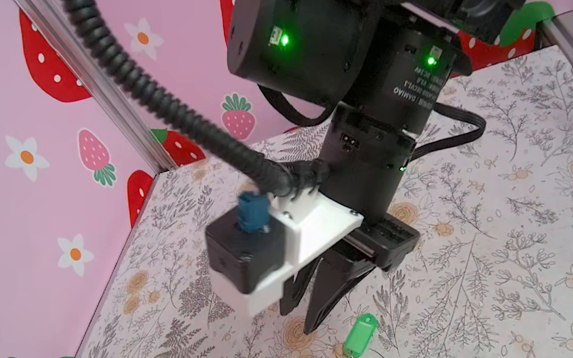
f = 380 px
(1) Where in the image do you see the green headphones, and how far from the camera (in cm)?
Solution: I don't see any green headphones in this image.
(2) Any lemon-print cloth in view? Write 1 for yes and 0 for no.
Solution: 0
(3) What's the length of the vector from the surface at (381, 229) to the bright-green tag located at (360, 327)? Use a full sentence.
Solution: Between the surface at (381, 229) and the bright-green tag located at (360, 327), the distance is 16.9 cm.
